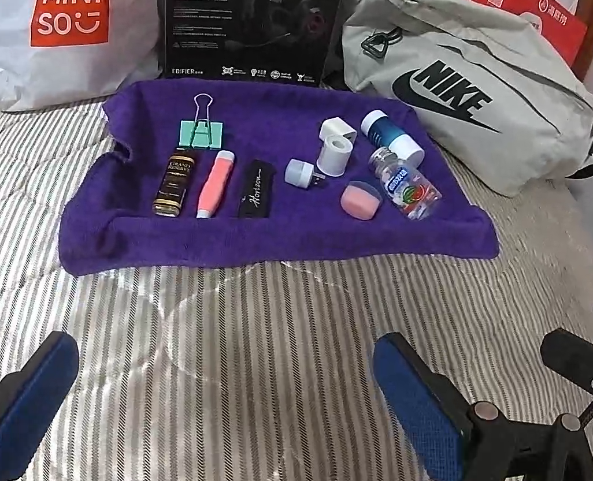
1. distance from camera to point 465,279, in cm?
31.1
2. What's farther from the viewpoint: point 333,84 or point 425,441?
point 333,84
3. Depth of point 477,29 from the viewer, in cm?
35.5
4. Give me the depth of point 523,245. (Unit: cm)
36.7
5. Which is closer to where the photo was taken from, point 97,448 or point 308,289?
point 97,448
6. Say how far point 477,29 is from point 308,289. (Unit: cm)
39.1
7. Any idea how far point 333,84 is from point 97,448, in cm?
51.0
